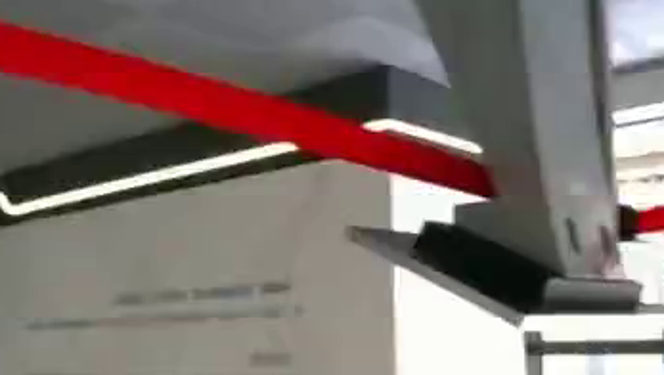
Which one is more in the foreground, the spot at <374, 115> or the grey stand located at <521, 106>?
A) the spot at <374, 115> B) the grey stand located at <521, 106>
B
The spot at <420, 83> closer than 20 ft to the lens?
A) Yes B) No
A
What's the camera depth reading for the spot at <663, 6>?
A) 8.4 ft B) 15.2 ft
A
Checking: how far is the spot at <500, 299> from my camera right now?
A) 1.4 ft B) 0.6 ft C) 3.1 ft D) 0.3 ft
C
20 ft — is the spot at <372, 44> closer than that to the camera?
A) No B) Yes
B
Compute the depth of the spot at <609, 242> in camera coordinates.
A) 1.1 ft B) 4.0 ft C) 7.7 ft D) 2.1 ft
B
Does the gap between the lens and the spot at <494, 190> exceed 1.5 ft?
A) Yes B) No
A
